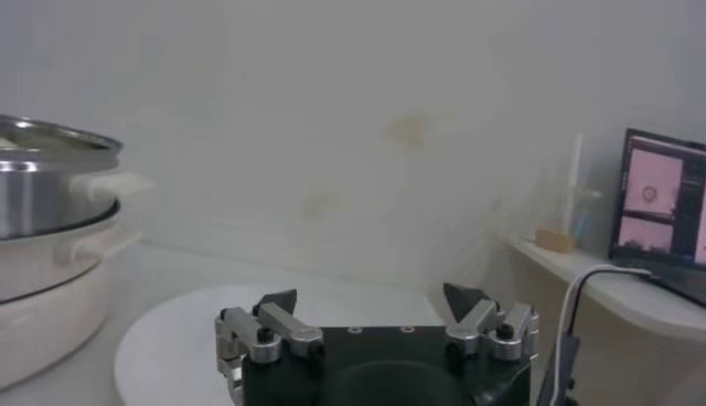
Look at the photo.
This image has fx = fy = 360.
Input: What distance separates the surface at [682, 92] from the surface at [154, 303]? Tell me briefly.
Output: Just about 105.6 cm.
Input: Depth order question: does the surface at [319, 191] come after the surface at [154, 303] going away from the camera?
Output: yes
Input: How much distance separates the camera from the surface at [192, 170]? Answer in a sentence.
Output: It's 70.9 cm away.
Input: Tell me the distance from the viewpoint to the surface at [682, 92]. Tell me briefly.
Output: Approximately 74.0 cm.
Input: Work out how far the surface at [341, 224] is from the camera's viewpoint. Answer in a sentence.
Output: The depth is 74.7 cm.
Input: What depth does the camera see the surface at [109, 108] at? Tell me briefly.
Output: About 68.8 cm.
